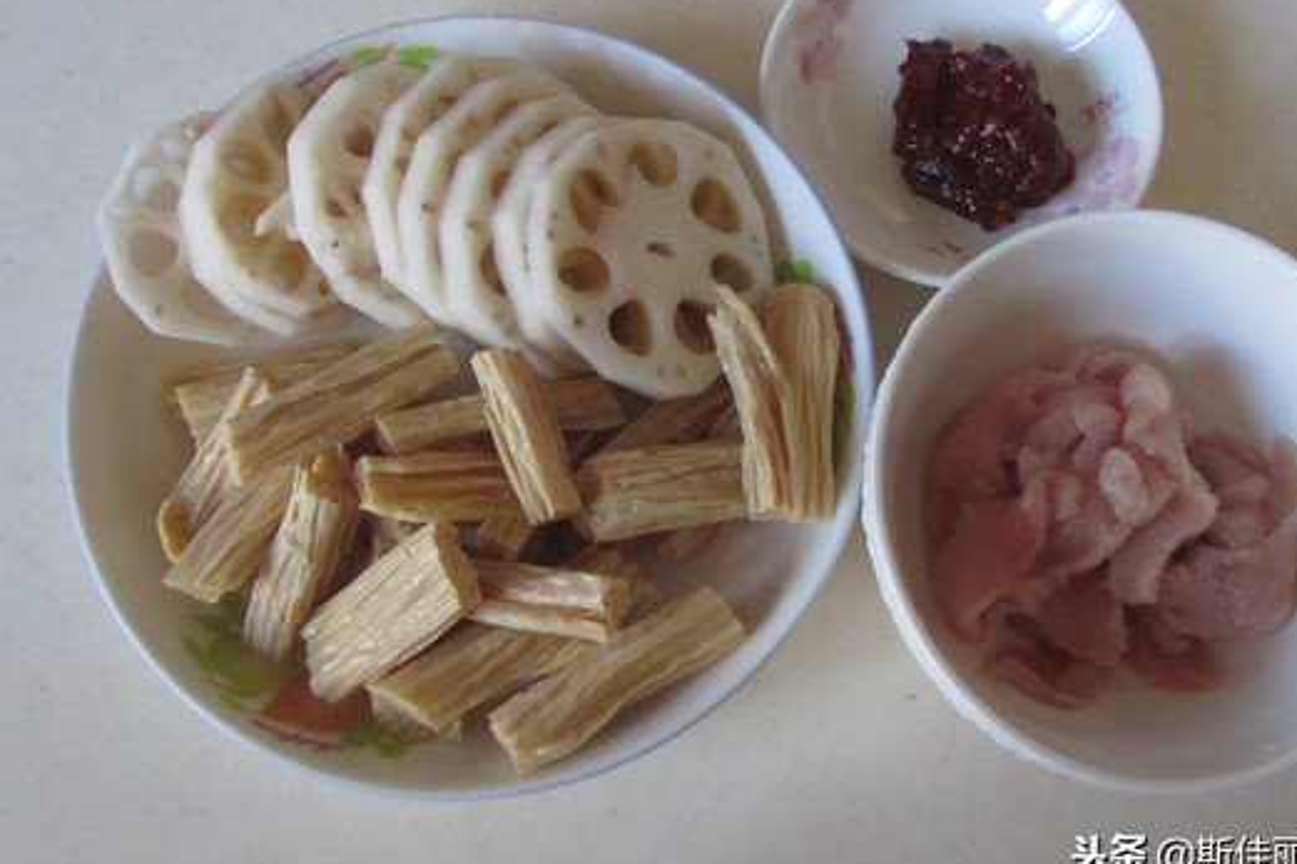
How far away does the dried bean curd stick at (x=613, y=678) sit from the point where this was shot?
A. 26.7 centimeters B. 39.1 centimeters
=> B
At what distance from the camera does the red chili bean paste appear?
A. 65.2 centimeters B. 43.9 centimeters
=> B
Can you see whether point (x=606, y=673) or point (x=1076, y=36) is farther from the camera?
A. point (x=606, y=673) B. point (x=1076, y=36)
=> B
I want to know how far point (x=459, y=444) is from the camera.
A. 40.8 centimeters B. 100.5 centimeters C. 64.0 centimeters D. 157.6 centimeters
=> A
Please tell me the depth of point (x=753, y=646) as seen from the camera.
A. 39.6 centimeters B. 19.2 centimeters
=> A
